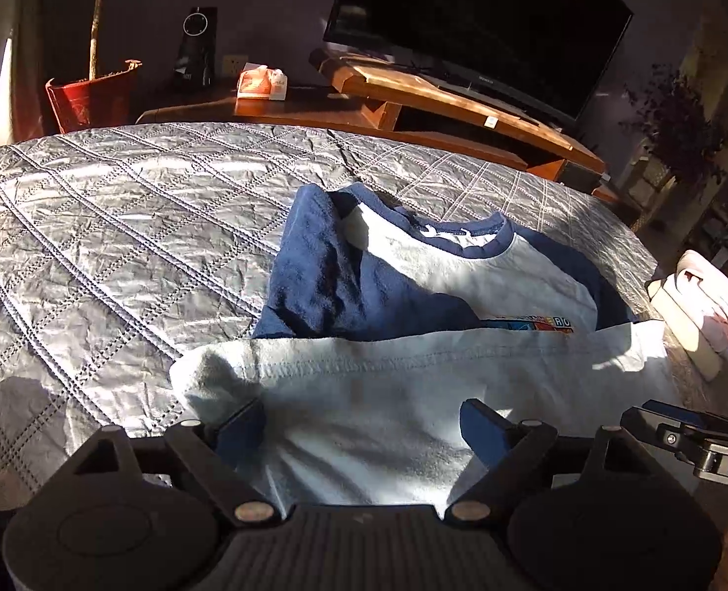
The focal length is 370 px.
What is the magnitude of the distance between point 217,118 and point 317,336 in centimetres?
80.0

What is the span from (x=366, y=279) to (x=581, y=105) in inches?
58.62

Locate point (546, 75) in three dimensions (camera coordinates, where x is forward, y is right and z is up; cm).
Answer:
(103.3, 65.2, 80.4)

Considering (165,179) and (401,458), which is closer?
(401,458)

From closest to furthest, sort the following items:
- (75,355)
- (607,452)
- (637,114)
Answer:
(607,452)
(75,355)
(637,114)

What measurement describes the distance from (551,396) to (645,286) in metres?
0.377

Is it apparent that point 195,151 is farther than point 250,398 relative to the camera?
Yes

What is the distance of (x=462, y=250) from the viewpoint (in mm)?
305

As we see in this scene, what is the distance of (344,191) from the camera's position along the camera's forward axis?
29.9 centimetres

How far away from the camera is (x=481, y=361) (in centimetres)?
20.3

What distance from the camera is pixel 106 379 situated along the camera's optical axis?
0.144 metres

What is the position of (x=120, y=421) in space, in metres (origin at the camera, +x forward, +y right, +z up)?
(0.133, -0.111, -0.055)

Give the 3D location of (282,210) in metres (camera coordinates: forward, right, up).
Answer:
(0.278, -0.064, 0.066)

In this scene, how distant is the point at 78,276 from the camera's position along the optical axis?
179 millimetres

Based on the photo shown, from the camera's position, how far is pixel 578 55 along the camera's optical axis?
3.172 ft

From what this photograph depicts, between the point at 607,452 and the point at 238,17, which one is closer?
the point at 607,452

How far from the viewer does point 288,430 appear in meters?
0.147

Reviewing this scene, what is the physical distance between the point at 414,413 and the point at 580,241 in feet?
1.318

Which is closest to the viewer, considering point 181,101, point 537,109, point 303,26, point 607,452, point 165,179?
point 607,452

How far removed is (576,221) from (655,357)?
275 mm

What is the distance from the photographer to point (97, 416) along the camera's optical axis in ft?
0.427

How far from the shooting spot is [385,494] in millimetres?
136

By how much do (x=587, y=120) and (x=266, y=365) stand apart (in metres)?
2.064
